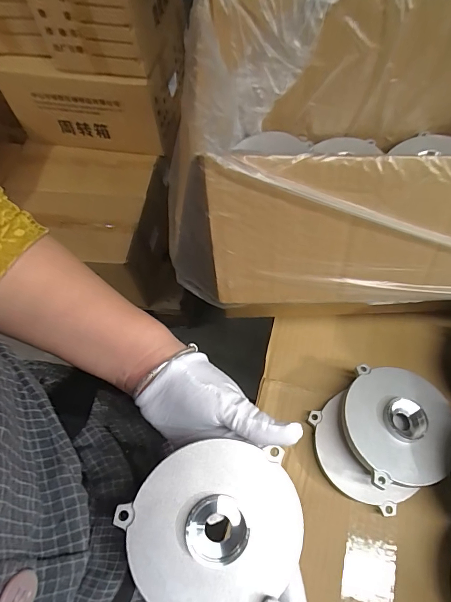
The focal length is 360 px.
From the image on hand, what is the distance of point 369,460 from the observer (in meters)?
0.29

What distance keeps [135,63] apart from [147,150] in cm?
23.5

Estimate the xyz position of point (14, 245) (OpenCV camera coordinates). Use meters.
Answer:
(-0.146, -0.035, 0.284)

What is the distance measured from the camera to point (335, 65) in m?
0.44

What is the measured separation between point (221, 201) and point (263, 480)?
199mm

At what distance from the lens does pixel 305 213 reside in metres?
0.27

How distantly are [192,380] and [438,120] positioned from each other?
482 millimetres

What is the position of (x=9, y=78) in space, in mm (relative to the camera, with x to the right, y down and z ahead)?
(-547, -560, 1108)

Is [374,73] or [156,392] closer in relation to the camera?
[156,392]

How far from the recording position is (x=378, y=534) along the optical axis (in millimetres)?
302

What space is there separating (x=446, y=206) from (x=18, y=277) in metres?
0.31

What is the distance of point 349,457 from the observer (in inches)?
12.62

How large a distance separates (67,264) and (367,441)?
11.42 inches

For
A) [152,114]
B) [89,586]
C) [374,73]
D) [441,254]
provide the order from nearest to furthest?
[89,586]
[441,254]
[374,73]
[152,114]

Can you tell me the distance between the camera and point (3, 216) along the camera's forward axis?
28.9 cm

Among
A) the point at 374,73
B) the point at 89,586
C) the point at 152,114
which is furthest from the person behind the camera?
the point at 152,114

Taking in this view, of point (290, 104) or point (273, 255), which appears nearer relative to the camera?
point (273, 255)

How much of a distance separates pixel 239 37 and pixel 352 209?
10.30 inches

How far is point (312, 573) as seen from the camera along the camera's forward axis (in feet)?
0.93

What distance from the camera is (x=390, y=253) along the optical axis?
0.29 meters

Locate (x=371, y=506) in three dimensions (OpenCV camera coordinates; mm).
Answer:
(142, 200, 313)

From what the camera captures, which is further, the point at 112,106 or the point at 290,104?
the point at 112,106

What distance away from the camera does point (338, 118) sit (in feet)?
1.60
